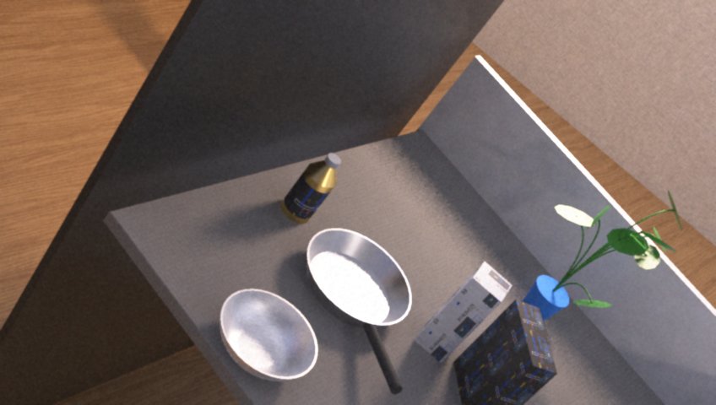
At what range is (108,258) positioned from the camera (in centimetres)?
229.6

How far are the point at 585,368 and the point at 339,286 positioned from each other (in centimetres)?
64.4

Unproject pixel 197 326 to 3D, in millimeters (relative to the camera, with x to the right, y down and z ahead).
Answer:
(-278, 216, 1936)

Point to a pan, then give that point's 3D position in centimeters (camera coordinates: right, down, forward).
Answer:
(359,287), at (0.3, 17.1, 224.1)

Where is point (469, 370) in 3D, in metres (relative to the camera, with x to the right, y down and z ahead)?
(0.220, 0.331, 2.185)

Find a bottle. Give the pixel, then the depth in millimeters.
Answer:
[311,189], 2224 millimeters

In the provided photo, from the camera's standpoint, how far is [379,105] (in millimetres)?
2628

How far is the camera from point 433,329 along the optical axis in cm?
219.7

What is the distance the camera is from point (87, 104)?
360.7 centimetres

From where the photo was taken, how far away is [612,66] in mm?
5258

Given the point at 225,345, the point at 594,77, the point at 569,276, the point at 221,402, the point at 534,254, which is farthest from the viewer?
the point at 594,77

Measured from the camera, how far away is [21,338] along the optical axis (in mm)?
2326

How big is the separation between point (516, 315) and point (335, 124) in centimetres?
67.8

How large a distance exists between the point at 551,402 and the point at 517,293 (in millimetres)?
298

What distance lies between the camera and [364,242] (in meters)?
2.295

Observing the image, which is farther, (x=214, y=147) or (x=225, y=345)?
(x=214, y=147)

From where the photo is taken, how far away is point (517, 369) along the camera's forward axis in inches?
80.79

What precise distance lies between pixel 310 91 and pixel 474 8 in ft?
1.577

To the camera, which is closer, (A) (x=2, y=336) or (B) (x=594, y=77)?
(A) (x=2, y=336)
